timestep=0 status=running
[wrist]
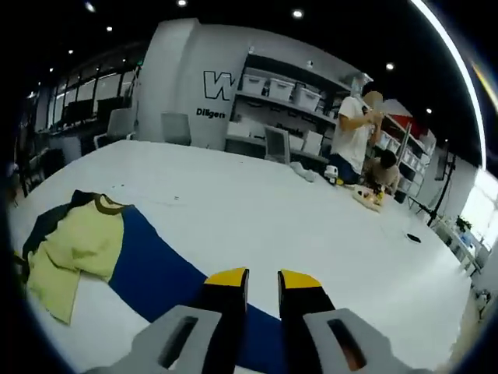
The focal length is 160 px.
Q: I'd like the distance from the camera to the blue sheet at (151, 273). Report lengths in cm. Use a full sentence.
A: In this image, the depth of the blue sheet at (151, 273) is roughly 20.2 centimetres.
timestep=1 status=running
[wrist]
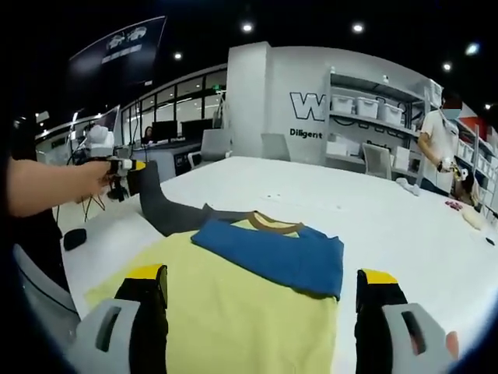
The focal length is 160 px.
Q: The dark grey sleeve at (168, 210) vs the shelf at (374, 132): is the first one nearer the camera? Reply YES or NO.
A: YES.
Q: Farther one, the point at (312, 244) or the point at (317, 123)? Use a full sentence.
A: Comparing the point at (317, 123) and the point at (312, 244), the more distant object is the point at (317, 123).
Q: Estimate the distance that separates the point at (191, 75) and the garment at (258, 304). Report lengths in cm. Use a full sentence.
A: Measured point to point, the point at (191, 75) and the garment at (258, 304) are 440.7 centimetres apart.
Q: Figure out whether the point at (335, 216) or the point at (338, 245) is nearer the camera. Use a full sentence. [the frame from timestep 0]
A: The point at (338, 245) and the point at (335, 216) differ in depth, and the closer of them is the point at (338, 245).
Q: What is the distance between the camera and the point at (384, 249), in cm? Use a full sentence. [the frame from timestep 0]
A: The z-distance from the camera to the point at (384, 249) is 40.4 centimetres.
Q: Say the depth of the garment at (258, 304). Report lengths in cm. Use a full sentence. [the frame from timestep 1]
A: The camera depth at the garment at (258, 304) is 19.0 centimetres.
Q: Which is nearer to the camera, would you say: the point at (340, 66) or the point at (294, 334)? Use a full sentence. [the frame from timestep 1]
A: Measured from the camera, the closer of the point at (340, 66) and the point at (294, 334) is the point at (294, 334).
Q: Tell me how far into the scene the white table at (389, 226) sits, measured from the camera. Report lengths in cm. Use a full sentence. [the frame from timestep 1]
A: The white table at (389, 226) has a depth from the camera of 35.5 centimetres.
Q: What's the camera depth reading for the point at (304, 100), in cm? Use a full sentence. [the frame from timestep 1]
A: Along the camera's viewing axis, the point at (304, 100) is 220.2 centimetres out.
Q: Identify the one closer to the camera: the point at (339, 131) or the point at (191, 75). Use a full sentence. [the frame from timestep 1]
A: Out of the point at (339, 131) and the point at (191, 75), closest to the camera is the point at (339, 131).
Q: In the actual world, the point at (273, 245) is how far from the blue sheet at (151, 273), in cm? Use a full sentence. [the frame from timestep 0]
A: The straight-line distance between the point at (273, 245) and the blue sheet at (151, 273) is 24.8 centimetres.
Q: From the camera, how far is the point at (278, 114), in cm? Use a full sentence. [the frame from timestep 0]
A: From where the picture was taken, the point at (278, 114) is about 231.5 centimetres away.
